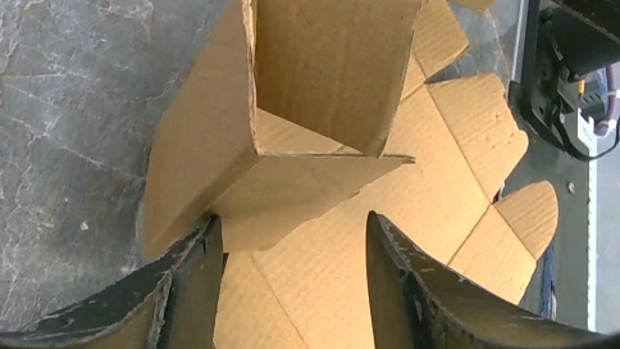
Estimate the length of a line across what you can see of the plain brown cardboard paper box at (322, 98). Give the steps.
Real size: about 6.0 cm
Endpoints: (212, 35), (387, 136)
Apparent size = sqrt((387 - 212)^2 + (136 - 35)^2) = 202 px
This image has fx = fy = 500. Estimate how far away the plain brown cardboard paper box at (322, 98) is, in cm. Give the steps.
Distance from the camera = focal length * real size / apparent size = 500 * 6.0 / 202 = 14.9 cm
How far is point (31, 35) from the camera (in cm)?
17.7
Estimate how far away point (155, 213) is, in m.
0.17
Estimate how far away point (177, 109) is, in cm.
16.9
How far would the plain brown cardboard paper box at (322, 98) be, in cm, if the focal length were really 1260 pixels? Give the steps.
Distance from the camera = focal length * real size / apparent size = 1260 * 6.0 / 202 = 37.4 cm
